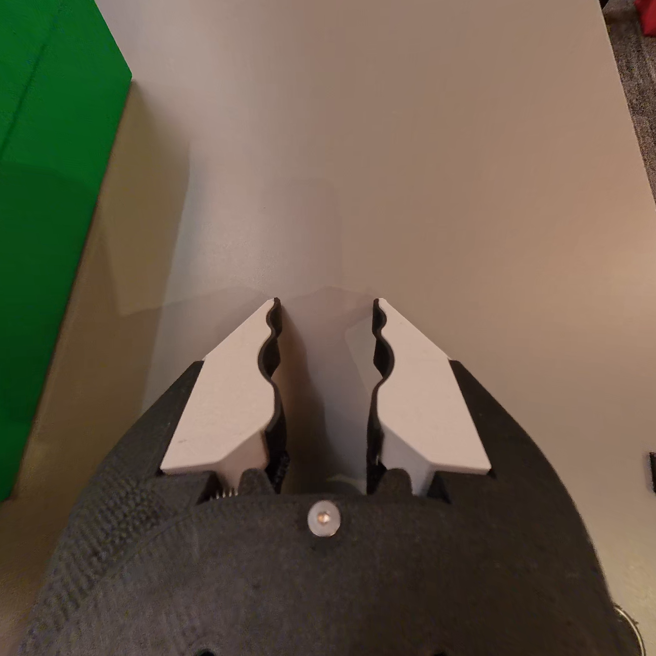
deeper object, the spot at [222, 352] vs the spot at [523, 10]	The spot at [523, 10]
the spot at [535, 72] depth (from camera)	19.0 cm
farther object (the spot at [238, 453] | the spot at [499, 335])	The spot at [499, 335]
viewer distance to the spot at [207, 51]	19.9 cm
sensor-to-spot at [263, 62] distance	19.6 cm
